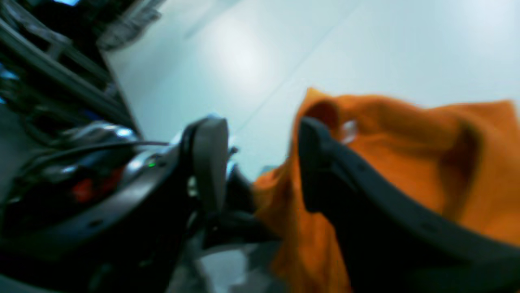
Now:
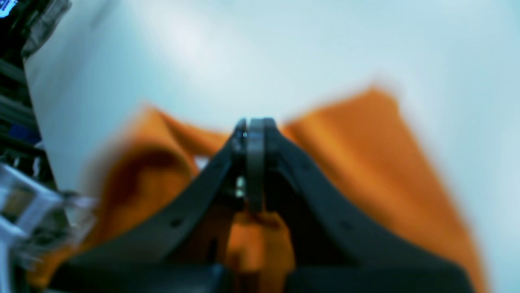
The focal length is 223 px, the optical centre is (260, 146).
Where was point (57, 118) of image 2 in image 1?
[149, 105]
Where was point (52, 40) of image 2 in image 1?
[141, 43]
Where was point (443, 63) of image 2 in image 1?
out of view
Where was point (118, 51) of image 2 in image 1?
[212, 59]
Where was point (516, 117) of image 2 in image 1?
out of view
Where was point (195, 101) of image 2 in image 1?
[289, 104]
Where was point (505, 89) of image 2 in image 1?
out of view
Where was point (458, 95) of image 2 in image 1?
out of view
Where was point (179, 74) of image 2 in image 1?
[273, 81]
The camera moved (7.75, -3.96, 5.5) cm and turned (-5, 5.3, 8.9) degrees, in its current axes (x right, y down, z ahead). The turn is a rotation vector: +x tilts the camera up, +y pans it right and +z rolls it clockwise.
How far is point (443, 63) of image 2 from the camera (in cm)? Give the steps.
Same point in image 1: out of view, so can't triangulate
Estimated depth: about 15.4 cm
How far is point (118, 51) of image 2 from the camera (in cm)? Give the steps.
Same point in image 1: (212, 59)
Lens distortion: small
Without the rotation = (212, 59) rotated by (5, -5.3, -8.9) degrees = (172, 44)
Parallax in x = 172 - 118 = 54 px
Pixels from centre = 172 - 260 = -88 px
Depth = (focal length * move right - pixels from centre * move ahead) / parallax = (223 * 7.75 - (-88) * 5.5) / 54 = (1728.25 - (-484)) / 54 = 2212.25 / 54 = 41.0 cm
